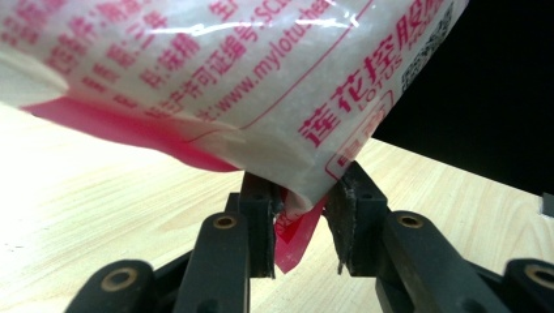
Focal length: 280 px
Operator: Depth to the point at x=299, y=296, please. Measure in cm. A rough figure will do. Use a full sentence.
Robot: The point at x=299, y=296 is at a depth of 15 cm.
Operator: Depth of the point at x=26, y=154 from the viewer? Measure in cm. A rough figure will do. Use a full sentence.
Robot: Measured from the camera, the point at x=26, y=154 is 24 cm away.
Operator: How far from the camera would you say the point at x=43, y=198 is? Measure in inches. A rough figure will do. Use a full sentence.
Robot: Measured from the camera, the point at x=43, y=198 is 8 in away.
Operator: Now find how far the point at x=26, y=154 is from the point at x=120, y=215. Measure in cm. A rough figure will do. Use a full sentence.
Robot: From the point at x=120, y=215 to the point at x=26, y=154 it is 13 cm.
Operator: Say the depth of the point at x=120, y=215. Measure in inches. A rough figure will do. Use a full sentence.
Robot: The z-distance from the camera to the point at x=120, y=215 is 7 in.
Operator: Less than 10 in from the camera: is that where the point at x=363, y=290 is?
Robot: yes
